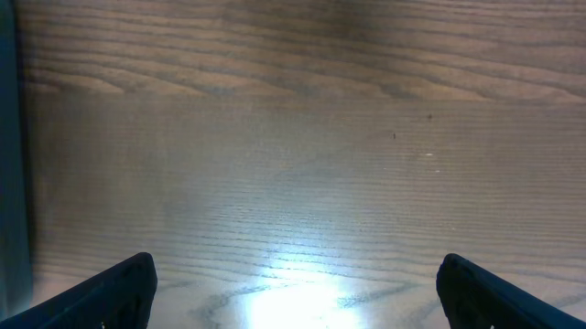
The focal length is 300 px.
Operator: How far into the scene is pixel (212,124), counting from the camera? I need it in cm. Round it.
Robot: 28 cm, roughly.
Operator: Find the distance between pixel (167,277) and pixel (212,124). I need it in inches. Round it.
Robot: Looks like 6 in.
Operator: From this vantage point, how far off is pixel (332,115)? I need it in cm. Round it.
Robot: Pixel (332,115) sits about 28 cm away.
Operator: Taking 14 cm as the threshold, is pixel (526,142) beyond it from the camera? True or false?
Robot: True.
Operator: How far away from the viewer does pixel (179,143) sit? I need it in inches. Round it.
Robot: Somewhere near 11 in.
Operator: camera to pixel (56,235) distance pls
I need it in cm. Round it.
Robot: Pixel (56,235) sits about 28 cm away.
